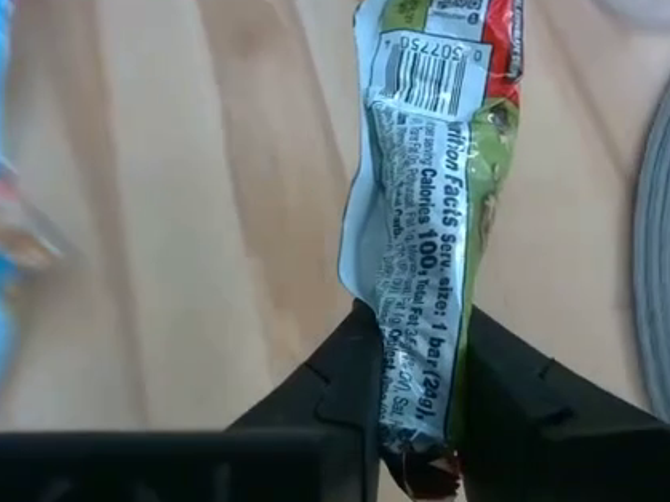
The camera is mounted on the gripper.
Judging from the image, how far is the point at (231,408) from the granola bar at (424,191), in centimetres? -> Approximately 12.3 cm.
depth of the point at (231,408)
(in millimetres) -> Close to 183 mm.
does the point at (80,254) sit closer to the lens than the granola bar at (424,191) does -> No.
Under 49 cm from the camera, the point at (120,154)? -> Yes.
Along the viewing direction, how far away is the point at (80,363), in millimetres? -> Close to 195 mm.
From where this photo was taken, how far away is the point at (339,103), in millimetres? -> Estimated at 211 mm.
